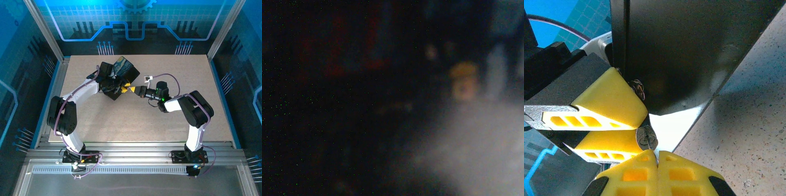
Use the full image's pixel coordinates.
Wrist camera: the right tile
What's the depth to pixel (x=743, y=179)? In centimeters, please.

Somewhere near 18.8 cm.

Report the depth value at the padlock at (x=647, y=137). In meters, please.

Somewhere near 0.105 m.

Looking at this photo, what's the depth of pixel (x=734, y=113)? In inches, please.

The camera is 9.8 in from pixel (x=734, y=113).

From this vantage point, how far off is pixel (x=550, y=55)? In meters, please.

Approximately 0.120 m.

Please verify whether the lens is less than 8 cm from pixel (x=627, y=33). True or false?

false

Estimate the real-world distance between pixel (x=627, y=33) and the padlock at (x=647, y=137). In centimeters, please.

Roughly 7.4 cm.

